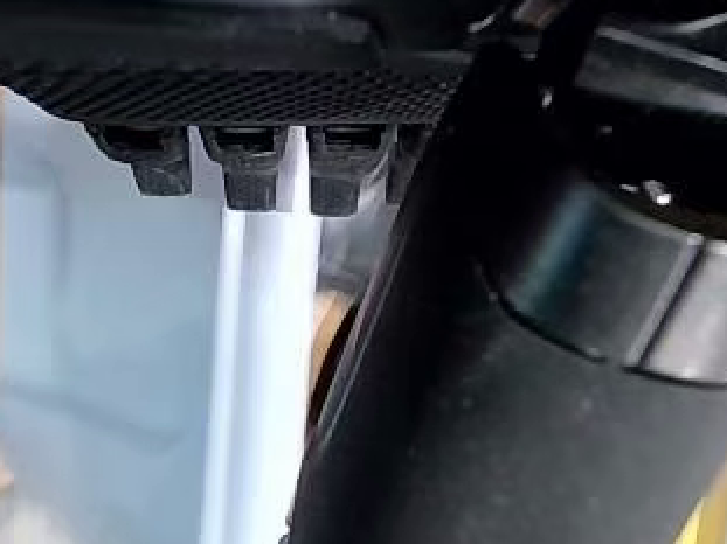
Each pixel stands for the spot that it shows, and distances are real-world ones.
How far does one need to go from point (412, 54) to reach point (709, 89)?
0.99 inches

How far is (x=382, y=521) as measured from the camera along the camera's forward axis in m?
0.073

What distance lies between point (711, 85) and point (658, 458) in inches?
1.29

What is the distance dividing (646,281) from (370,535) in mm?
38

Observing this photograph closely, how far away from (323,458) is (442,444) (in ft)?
0.059

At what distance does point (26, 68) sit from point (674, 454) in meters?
0.072

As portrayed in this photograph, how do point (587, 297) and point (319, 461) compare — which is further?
point (319, 461)

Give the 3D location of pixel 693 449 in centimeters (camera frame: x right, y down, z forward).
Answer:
(3.0, 1.6, 6.7)

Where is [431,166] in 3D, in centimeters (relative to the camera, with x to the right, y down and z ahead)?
(0.7, -1.0, 6.8)

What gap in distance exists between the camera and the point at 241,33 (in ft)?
0.201

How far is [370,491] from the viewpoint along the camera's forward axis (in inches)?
2.88

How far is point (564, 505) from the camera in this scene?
68 mm

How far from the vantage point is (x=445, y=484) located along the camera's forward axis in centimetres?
6.9

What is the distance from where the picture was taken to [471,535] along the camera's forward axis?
0.232 feet

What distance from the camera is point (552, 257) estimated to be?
0.059m

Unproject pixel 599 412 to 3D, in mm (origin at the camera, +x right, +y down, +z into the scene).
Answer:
(21, 12, 64)

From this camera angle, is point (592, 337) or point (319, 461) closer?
point (592, 337)

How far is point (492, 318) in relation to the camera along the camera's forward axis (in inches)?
2.45

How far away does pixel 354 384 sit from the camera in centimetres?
7.6
